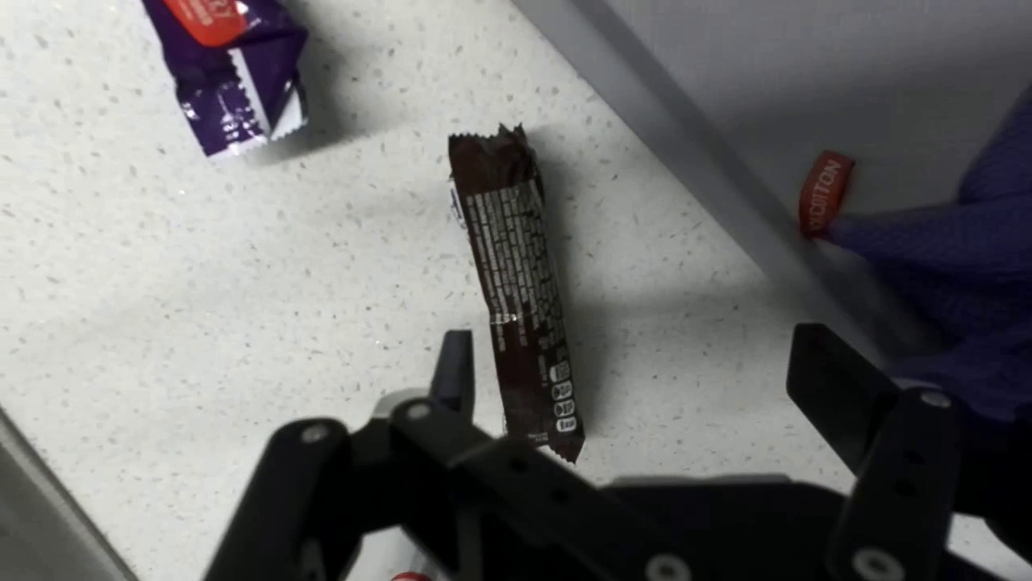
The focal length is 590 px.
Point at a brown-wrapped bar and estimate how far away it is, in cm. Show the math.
Location: (520, 298)
Endpoints: (485, 302), (558, 290)
Size in pixels = √((558 − 485)² + (302 − 290)²) = 74 px
Physical size ≈ 2.6 cm
Depth = focal length × physical size ÷ size in pixels = 590 × 2.6 ÷ 74 = 20.7 cm
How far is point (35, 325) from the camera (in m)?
0.241
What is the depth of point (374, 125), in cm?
20.4
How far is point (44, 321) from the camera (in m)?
0.240
